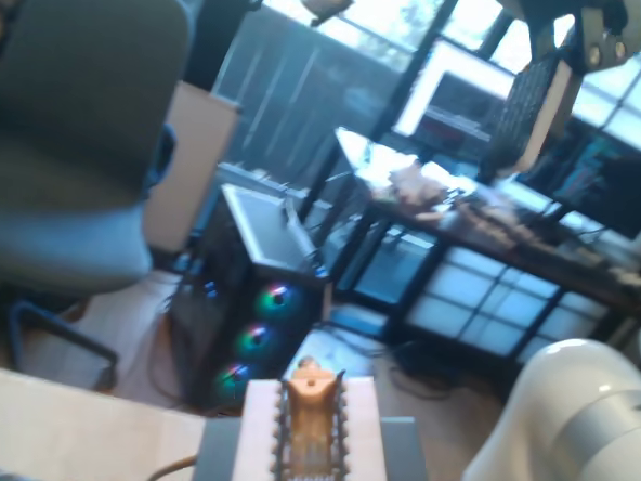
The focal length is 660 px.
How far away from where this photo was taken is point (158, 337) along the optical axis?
214.3 centimetres

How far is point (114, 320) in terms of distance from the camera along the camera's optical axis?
2.119 m

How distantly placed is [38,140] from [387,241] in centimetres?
158.5

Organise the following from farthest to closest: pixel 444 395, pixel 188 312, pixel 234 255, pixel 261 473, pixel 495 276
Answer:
pixel 495 276 > pixel 444 395 > pixel 188 312 > pixel 234 255 > pixel 261 473

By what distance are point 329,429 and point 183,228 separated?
2.115m

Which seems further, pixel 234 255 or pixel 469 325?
pixel 469 325

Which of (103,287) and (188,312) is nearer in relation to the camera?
(103,287)

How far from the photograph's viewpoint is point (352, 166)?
190.5 centimetres

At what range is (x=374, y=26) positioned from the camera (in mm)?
2691

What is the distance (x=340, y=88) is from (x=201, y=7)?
985 millimetres

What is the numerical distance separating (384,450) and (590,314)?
3.279 m

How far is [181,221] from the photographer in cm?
217.2

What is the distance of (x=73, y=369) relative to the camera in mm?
1857

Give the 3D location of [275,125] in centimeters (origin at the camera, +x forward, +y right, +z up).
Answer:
(285.6, -19.4, 49.7)

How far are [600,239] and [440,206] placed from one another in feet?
3.457

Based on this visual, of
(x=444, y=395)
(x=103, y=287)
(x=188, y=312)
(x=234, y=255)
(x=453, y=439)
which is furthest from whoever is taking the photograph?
(x=444, y=395)

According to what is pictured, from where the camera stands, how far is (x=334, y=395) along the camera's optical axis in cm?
12.7

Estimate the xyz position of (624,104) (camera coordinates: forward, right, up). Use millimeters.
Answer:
(2464, 1122, 502)

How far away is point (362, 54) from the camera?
2.747 m

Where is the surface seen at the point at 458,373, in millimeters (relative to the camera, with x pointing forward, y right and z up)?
(2965, 620, -595)

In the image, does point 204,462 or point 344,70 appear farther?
point 344,70

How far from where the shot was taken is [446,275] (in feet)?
9.564

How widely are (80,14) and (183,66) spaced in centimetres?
23.7
